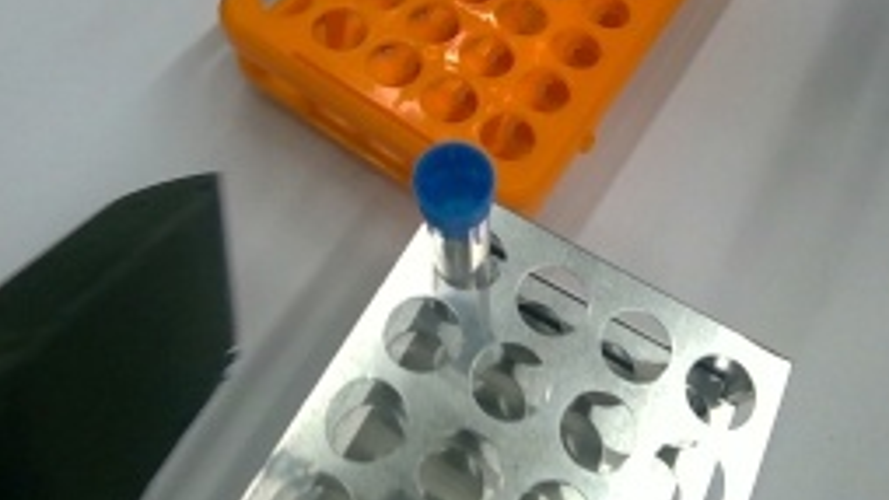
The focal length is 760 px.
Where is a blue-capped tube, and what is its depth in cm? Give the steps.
Location: (453, 169)
Opposite edges: (425, 215), (488, 215)
Span in pixels = 488 - 425 = 63 px
True span: about 1.2 cm
Distance from the camera = focal length * true span / span in pixels = 760 * 1.2 / 63 = 14.5 cm
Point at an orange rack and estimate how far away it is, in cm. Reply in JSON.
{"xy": [414, 57], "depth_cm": 25.4}
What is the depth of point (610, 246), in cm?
28.3
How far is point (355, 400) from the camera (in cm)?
17.3
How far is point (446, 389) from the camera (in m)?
0.176
